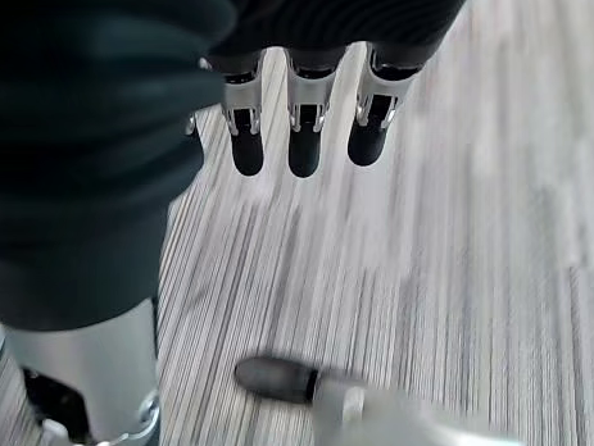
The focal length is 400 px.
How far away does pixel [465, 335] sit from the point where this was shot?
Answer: Approximately 25.6 inches
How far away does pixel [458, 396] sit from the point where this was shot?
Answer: Approximately 23.6 inches
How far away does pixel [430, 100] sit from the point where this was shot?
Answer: Approximately 33.8 inches
